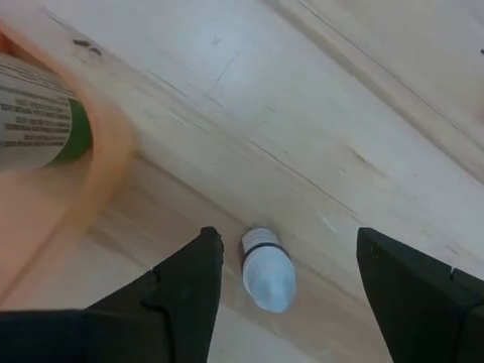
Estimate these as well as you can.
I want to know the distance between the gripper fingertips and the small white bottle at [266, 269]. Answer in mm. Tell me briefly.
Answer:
The distance from the fingertips to the small white bottle at [266, 269] is 13 millimeters.
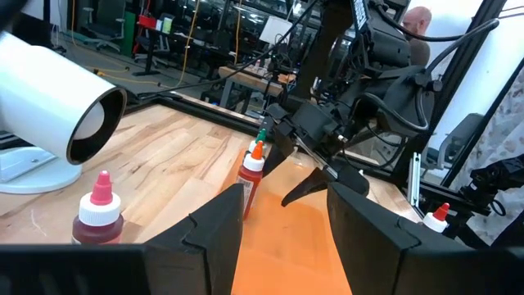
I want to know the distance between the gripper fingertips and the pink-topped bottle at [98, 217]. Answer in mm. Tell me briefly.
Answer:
The distance from the fingertips to the pink-topped bottle at [98, 217] is 162 millimeters.
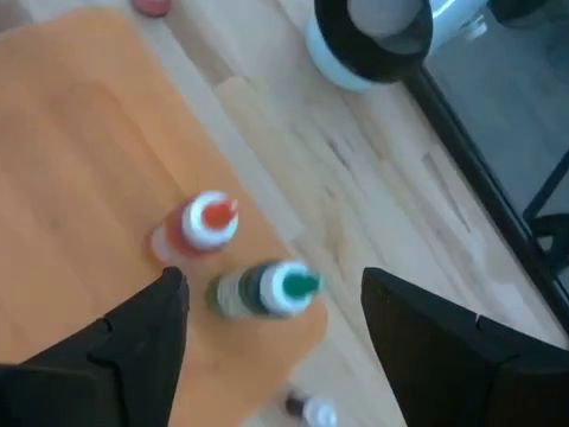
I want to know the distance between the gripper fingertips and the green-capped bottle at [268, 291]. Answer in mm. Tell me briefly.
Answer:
The distance from the fingertips to the green-capped bottle at [268, 291] is 106 millimeters.
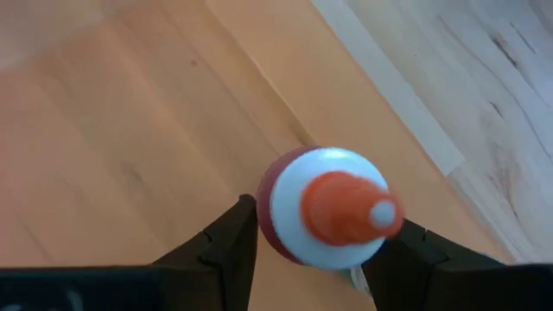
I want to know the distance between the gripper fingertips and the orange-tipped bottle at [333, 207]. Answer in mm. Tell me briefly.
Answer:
The distance from the fingertips to the orange-tipped bottle at [333, 207] is 48 millimeters.
